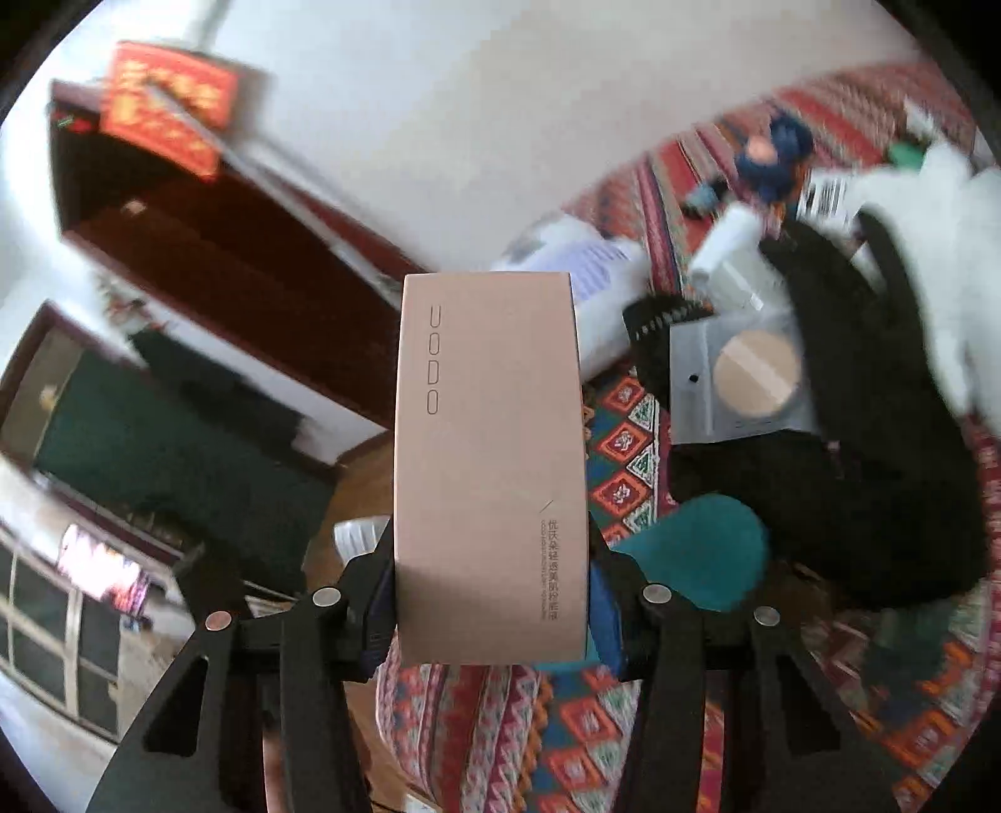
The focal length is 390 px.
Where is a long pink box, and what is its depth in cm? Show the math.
Position in the image: (488, 463)
Endpoints: (394, 470), (584, 467)
Size in the image = √((584 - 394)² + (470 - 467)²) = 190 px
True size ≈ 5.0 cm
Depth = focal length · true size / size in the image = 390 · 5.0 / 190 = 10.3 cm
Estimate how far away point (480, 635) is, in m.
0.090
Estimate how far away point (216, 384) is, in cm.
157.2
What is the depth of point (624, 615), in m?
0.072
